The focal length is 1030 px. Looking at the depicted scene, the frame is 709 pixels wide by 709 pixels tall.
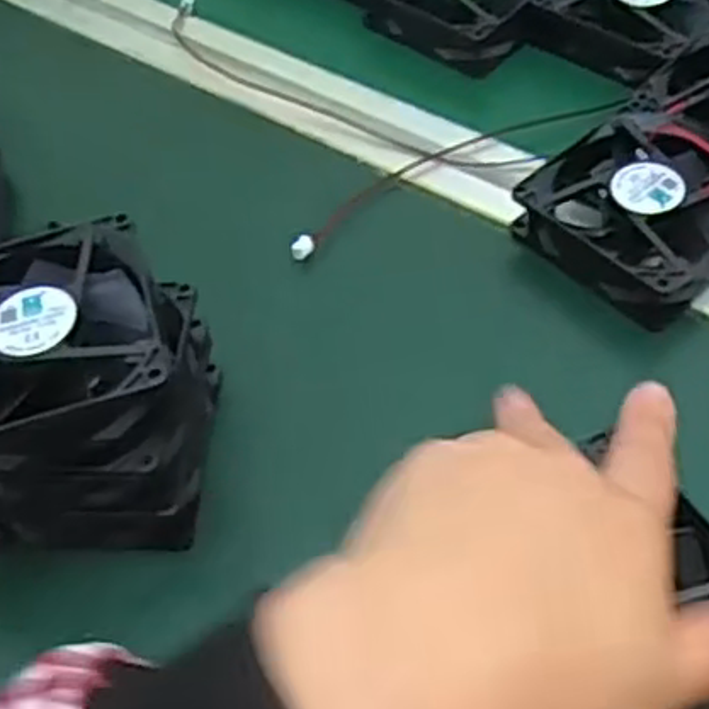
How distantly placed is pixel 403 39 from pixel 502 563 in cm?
36.5

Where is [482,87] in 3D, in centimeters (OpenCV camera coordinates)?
(6.4, -13.4, 51.1)

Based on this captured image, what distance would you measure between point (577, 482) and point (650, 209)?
0.590 feet

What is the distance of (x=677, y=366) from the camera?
1.349ft

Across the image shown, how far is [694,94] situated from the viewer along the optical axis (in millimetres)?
453

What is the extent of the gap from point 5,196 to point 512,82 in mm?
249

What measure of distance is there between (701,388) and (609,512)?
0.533 feet

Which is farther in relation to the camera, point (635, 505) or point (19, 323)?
point (19, 323)

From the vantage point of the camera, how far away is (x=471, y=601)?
224 millimetres

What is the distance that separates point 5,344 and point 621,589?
20.3 centimetres

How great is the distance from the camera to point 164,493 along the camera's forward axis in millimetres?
347

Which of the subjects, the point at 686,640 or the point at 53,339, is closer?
the point at 686,640

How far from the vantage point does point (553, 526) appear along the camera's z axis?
24.8cm

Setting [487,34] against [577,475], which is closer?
[577,475]

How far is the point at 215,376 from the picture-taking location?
0.40 metres

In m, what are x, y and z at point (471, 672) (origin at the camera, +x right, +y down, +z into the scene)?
(0.025, 0.066, 0.218)

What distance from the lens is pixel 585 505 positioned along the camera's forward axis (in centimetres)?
26.0

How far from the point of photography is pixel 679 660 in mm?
265

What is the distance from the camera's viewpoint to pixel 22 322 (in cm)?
33.6

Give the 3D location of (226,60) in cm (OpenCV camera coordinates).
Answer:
(-6.6, -15.2, 52.8)

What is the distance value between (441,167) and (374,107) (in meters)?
0.05

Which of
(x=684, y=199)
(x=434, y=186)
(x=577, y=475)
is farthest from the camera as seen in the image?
(x=434, y=186)

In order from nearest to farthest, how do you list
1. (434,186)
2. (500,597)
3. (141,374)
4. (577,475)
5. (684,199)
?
(500,597) < (577,475) < (141,374) < (684,199) < (434,186)
